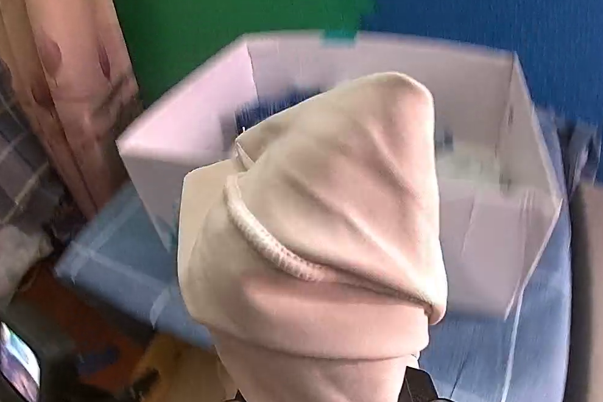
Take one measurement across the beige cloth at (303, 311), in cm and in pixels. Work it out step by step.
True span ≈ 5.5 cm
Opposite edges: (198, 320), (445, 301)
Span in the image = √((445 - 198)² + (320 - 301)²) = 248 px
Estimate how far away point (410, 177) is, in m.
0.070
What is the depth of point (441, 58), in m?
0.339
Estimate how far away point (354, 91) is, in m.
0.071
